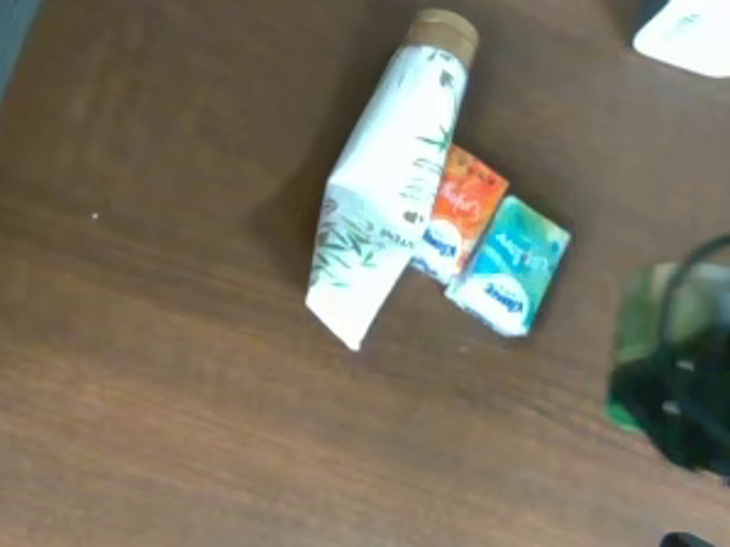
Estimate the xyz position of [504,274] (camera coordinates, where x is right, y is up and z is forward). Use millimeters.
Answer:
(84, -1, 505)

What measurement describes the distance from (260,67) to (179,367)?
198 mm

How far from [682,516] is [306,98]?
0.373 m

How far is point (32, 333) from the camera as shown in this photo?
43.4 centimetres

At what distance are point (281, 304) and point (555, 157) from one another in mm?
221

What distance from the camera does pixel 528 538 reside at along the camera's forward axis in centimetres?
51.3

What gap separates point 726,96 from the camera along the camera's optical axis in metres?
0.626

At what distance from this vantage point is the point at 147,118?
1.568 ft

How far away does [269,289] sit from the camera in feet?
1.590

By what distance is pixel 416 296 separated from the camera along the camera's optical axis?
1.693ft

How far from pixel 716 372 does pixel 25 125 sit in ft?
1.265

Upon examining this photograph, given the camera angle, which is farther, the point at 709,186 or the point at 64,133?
the point at 709,186

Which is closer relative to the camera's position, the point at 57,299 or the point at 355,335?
the point at 57,299

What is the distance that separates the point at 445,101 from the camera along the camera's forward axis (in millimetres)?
496

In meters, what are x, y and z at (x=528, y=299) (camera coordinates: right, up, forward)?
(0.100, -0.016, 0.509)

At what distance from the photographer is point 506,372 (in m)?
0.528

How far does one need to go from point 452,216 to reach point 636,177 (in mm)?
163

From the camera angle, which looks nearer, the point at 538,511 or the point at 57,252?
the point at 57,252

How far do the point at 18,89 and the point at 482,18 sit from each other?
12.39 inches

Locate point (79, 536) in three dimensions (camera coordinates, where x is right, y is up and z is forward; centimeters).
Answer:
(-16.0, -14.7, 42.3)

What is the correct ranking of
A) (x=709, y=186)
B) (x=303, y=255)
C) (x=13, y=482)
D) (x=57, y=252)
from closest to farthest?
(x=13, y=482) → (x=57, y=252) → (x=303, y=255) → (x=709, y=186)

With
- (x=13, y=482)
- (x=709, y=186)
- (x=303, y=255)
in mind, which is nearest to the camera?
(x=13, y=482)

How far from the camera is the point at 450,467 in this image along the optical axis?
19.84 inches
